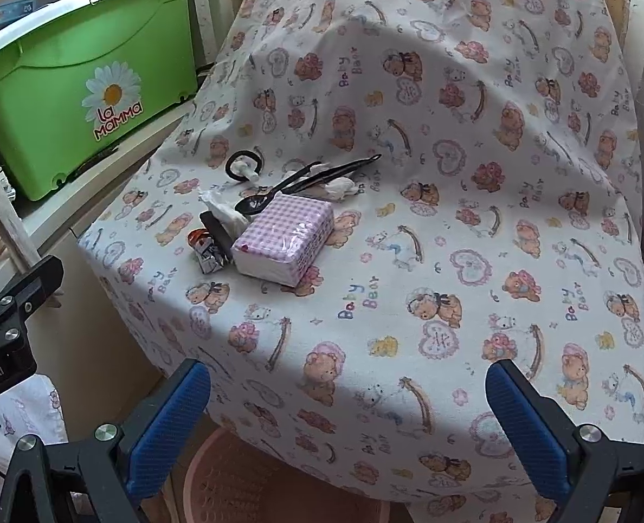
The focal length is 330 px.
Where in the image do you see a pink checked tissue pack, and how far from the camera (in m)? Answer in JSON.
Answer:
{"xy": [284, 239], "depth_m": 0.232}

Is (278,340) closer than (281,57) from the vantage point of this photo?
Yes

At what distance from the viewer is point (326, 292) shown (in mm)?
232

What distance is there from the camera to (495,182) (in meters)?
0.28

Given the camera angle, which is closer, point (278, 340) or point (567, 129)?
point (278, 340)

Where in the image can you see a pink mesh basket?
(284, 513)

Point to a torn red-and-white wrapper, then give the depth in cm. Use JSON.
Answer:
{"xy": [206, 247], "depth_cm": 25.7}

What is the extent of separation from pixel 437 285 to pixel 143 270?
0.25 meters

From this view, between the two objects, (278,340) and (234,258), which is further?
(234,258)

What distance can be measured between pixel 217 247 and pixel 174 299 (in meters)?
0.05

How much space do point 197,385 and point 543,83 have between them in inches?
14.74

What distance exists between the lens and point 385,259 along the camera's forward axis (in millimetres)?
246

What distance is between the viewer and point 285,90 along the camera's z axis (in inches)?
12.74

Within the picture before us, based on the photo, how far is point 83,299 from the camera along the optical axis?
1.410ft

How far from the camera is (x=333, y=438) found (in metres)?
0.23

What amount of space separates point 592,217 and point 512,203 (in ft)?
0.32

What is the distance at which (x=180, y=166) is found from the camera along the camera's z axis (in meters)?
0.39

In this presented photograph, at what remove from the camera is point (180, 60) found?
1.619 feet

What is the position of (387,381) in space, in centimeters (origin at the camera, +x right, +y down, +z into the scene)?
(3.7, 6.9, 18.0)

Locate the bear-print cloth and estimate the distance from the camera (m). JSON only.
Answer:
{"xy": [458, 280], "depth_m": 0.226}

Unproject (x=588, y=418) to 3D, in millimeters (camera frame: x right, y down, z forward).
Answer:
(160, 96, 136)
